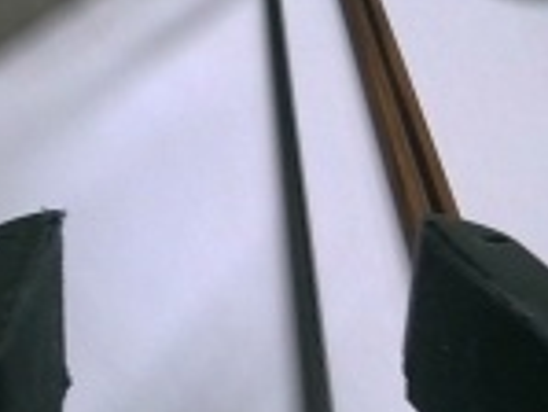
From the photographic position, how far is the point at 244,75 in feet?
0.729

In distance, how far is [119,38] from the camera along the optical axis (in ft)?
0.716

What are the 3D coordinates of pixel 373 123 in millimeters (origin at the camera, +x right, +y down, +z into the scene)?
(26, -22, 224)

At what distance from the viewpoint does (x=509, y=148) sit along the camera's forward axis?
0.232 metres

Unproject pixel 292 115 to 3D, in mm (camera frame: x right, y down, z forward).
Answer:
(4, -24, 217)

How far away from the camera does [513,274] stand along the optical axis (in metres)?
0.087

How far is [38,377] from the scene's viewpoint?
83mm

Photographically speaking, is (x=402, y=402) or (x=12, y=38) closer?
(x=402, y=402)

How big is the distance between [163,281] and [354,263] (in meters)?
0.047

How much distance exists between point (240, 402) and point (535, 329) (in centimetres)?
9.8

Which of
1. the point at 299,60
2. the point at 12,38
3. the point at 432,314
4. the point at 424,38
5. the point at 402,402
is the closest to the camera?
the point at 432,314

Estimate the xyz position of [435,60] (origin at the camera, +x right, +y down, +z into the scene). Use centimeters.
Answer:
(4.7, -4.3, 24.6)

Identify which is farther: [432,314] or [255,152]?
[255,152]

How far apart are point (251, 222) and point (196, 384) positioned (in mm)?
45

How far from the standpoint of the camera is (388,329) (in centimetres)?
18.6

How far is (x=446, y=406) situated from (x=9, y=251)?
52 millimetres

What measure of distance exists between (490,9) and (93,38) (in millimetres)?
131

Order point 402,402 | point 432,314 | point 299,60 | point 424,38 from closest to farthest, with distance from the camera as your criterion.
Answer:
point 432,314 → point 402,402 → point 299,60 → point 424,38

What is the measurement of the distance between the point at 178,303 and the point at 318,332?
0.032 metres

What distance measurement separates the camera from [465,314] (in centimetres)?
8.9

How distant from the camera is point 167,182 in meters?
0.194

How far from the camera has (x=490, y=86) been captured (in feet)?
0.806

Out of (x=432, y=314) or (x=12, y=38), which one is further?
(x=12, y=38)
